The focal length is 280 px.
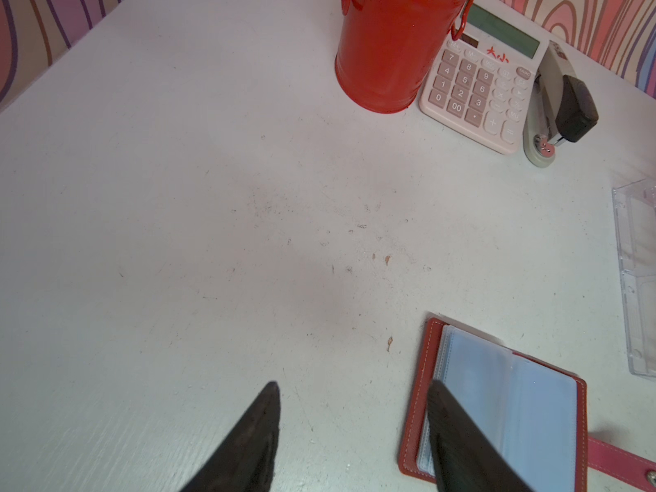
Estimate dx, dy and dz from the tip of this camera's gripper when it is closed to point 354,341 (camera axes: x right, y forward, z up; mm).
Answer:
(12, 118, -20)

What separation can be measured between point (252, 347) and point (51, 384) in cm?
11.5

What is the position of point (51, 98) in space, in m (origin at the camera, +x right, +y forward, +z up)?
(-0.212, 0.233, 0.107)

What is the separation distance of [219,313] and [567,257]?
0.333 metres

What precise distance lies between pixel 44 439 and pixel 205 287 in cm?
11.2

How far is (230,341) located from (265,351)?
25 mm

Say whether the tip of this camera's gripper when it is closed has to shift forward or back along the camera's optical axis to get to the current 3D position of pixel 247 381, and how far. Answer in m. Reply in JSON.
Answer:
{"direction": "forward", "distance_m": 0.102}

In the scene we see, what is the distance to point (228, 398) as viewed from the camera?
19.3 cm

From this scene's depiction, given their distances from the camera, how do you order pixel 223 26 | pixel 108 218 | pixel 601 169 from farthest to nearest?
1. pixel 601 169
2. pixel 223 26
3. pixel 108 218

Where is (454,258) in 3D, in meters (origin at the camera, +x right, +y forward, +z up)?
(0.118, 0.245, -0.010)

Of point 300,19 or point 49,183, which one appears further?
point 300,19

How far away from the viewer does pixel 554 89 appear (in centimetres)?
27.3

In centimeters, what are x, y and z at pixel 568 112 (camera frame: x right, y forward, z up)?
(24.0, 25.1, 12.5)

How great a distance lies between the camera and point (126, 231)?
214 millimetres

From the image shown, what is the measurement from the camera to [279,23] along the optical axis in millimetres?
287

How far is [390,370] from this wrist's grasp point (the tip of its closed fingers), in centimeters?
12.9

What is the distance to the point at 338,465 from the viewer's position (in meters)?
0.191

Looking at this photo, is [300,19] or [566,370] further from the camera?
[300,19]

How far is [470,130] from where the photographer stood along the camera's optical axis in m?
0.272

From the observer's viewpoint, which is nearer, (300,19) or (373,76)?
(373,76)

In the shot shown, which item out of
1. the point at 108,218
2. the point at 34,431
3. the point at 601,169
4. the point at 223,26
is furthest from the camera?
the point at 601,169

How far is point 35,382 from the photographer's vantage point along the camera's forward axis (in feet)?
0.603

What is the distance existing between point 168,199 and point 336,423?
20.0cm

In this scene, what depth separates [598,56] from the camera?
1.263ft

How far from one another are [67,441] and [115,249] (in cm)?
11.0

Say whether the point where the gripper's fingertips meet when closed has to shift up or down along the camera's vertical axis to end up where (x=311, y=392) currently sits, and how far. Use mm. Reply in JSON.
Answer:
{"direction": "down", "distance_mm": 49}

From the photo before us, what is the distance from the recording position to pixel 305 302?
0.710ft
